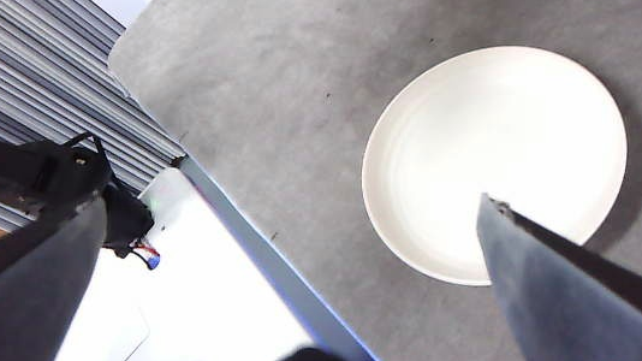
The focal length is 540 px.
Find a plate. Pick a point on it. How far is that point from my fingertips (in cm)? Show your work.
Where the fingertips would meet: at (303, 207), depth ~ 13.4 cm
Plate: at (512, 123), depth ~ 44.1 cm
Ahead = object depth - fingertip depth = 44.1 - 13.4 = 30.7 cm
Right of the fingertips ~ 16.9 cm
Down from the fingertips ~ -0.9 cm
Distance = sqrt(ahead**2 + right**2 + down**2) = sqrt(30.7**2 + 16.9**2 + (-0.9)**2) = 35.1 cm
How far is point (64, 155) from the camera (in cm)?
50.5
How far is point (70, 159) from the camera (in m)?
0.506
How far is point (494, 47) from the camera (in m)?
0.462
